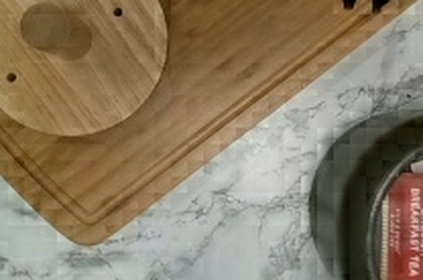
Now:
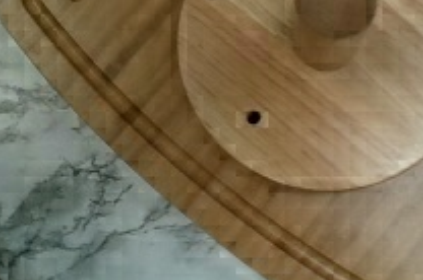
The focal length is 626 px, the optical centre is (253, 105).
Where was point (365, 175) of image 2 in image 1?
[73, 129]
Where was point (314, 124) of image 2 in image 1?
[49, 90]
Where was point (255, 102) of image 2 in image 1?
[14, 68]
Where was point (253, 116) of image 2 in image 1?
[11, 77]
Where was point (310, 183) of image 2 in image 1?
[37, 126]
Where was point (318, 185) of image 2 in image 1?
[42, 128]
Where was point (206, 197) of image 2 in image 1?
out of view
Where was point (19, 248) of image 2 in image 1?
out of view
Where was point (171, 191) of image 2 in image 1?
out of view
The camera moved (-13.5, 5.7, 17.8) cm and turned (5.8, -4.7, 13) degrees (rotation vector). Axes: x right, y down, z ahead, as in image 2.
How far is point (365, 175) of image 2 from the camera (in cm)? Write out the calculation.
Same point in image 1: (73, 129)
Lens distortion: small
Without the rotation = (73, 129) rotated by (-5.8, 4.7, -13) degrees = (142, 225)
Disparity in x = 142 - 365 = -223 px
Pixels from centre = 142 - 253 = -111 px
Depth = (focal length × move right - pixels from centre × move ahead) / disparity = (626 × (-13.5) - (-111) × 17.8) / (-223) = (-8451 - (-1975.8)) / (-223) = -6475.2 / (-223) = 29.0 cm
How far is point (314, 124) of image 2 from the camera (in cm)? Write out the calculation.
Same point in image 1: (49, 90)
Lens distortion: small
Without the rotation = (49, 90) rotated by (-5.8, 4.7, -13) degrees = (112, 192)
Disparity in x = 112 - 314 = -202 px
Pixels from centre = 112 - 253 = -141 px
Depth = (focal length × move right - pixels from centre × move ahead) / disparity = (626 × (-13.5) - (-141) × 17.8) / (-202) = (-8451 - (-2509.8)) / (-202) = -5941.2 / (-202) = 29.4 cm
